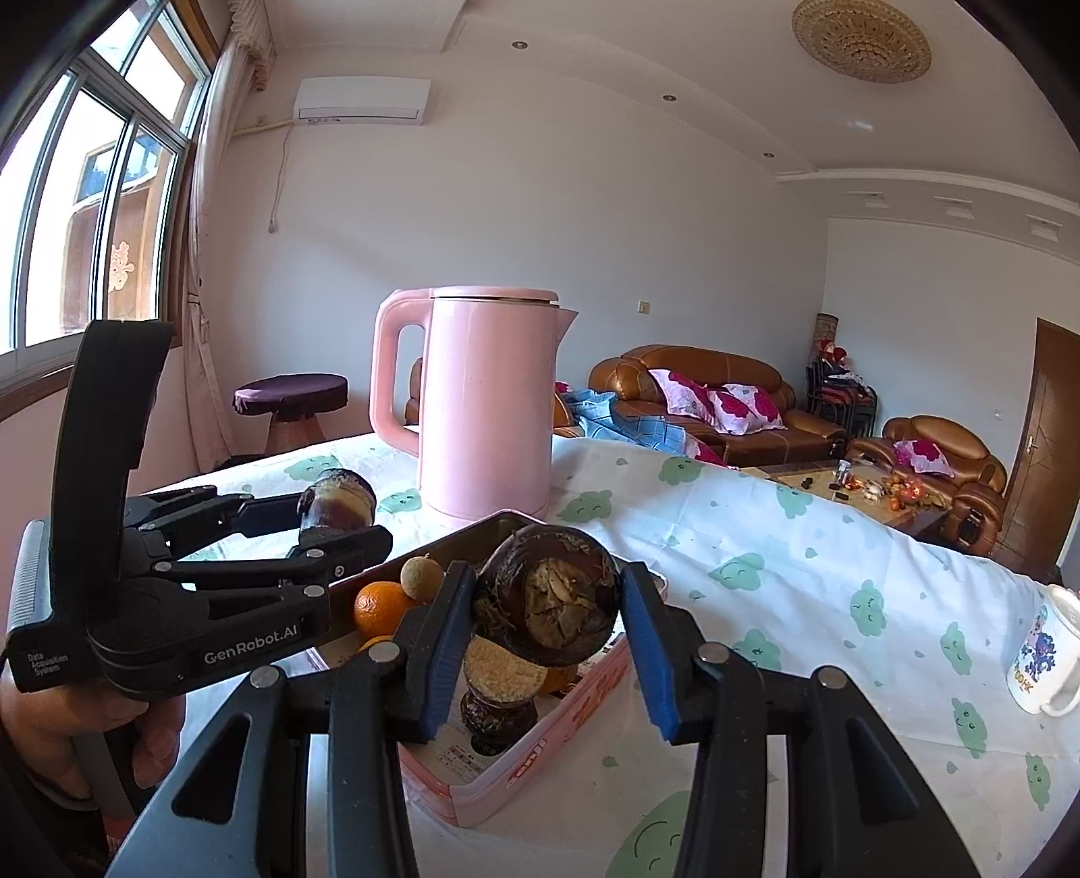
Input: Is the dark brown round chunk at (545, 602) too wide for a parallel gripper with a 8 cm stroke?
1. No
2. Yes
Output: 1
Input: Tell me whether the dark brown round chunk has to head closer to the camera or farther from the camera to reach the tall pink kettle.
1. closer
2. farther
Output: 2
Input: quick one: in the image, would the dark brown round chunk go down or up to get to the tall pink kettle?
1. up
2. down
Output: 1
